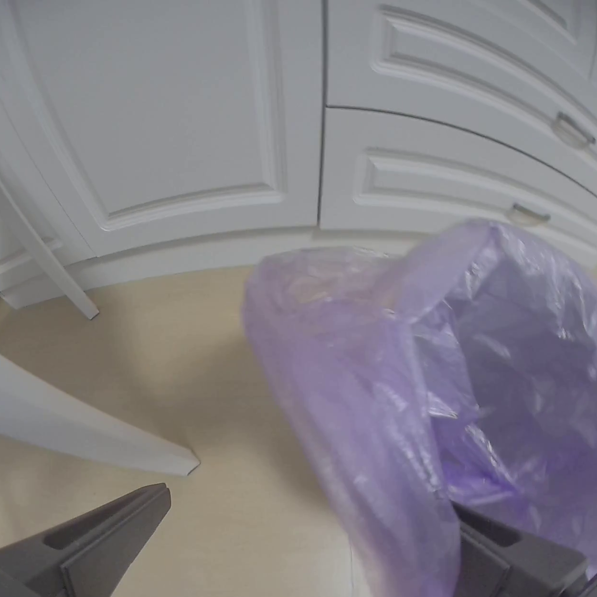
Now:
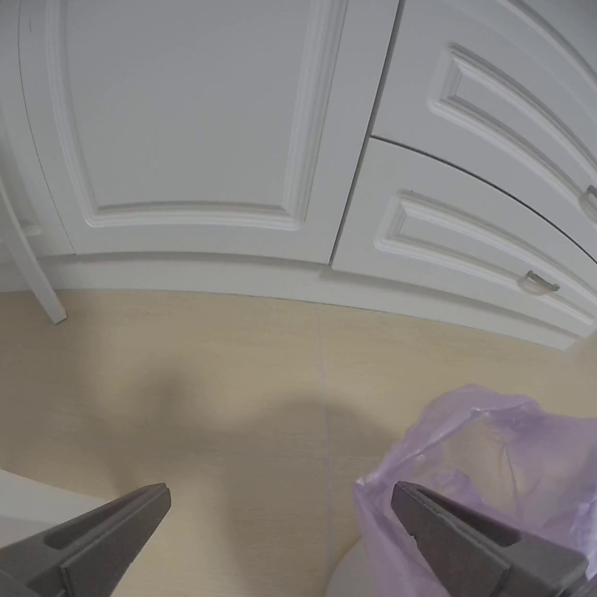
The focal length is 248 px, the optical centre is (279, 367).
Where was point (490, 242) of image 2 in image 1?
[467, 180]
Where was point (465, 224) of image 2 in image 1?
[437, 167]
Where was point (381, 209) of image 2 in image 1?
[353, 168]
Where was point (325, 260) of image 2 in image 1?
[313, 222]
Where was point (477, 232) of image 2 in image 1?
[452, 173]
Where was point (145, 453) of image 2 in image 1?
[184, 406]
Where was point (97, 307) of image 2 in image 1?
[124, 299]
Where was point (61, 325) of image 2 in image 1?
[95, 320]
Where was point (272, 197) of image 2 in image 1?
[254, 177]
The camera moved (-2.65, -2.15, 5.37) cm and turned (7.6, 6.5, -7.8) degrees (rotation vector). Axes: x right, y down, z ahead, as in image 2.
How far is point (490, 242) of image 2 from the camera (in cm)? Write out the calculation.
Same point in image 1: (467, 180)
Lens distortion: too large to triangulate
Depth ≈ 27.1 cm
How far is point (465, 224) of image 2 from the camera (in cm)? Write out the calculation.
Same point in image 1: (437, 167)
Lens distortion: too large to triangulate
Depth ≈ 25.8 cm
